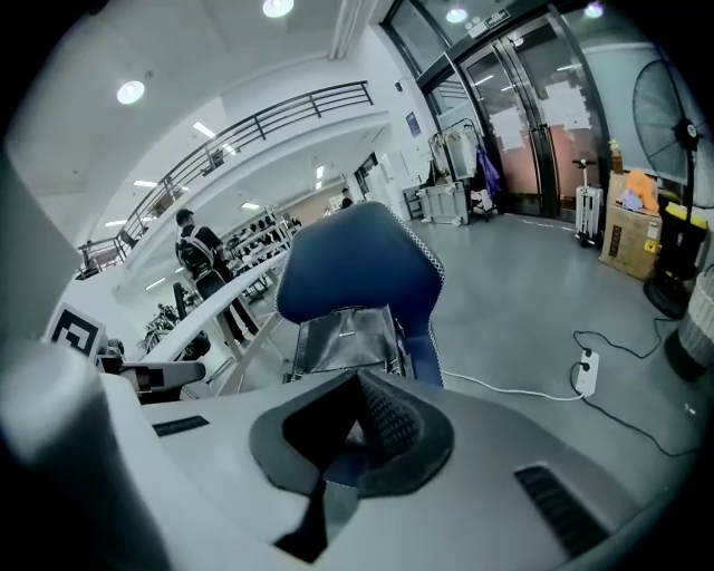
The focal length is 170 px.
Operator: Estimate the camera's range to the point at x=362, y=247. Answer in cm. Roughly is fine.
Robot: 39 cm.
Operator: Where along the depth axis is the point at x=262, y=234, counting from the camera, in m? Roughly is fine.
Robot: 3.34 m.
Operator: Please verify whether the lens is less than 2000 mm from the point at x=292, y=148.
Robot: No.
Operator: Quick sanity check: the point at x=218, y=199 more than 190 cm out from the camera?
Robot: Yes.
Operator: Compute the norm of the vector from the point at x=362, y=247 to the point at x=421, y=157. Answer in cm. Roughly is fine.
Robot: 357 cm.
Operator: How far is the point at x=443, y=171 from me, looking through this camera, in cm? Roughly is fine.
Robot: 247 cm.
